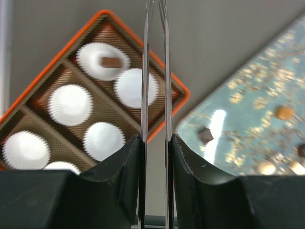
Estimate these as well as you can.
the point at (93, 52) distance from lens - 319 mm
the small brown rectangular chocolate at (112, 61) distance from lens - 332 mm
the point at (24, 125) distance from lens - 341 mm
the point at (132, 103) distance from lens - 341 mm
